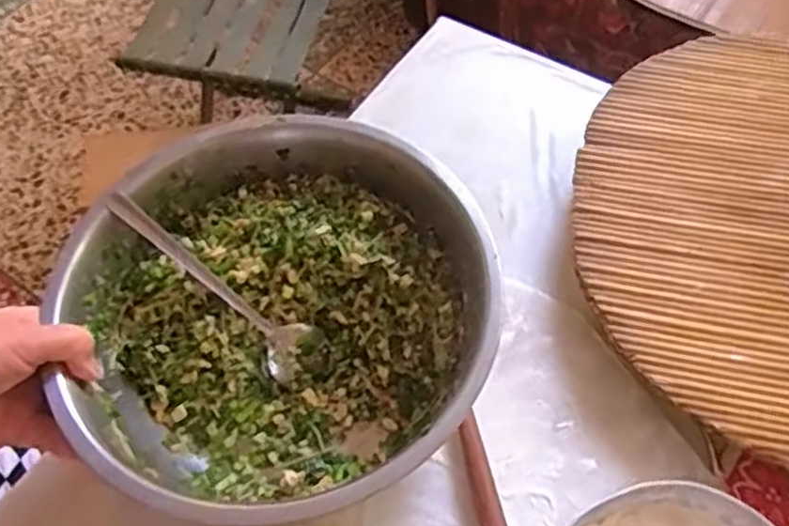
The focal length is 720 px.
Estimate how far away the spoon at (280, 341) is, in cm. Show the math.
Opposite edges: (114, 191), (297, 381)
Actual span across the view ≈ 17.9 cm
Span in the image = √((297 - 114)² + (381 - 191)²) = 264 px
Distance = focal length · actual span / span in the image = 720 · 17.9 / 264 = 48.8 cm
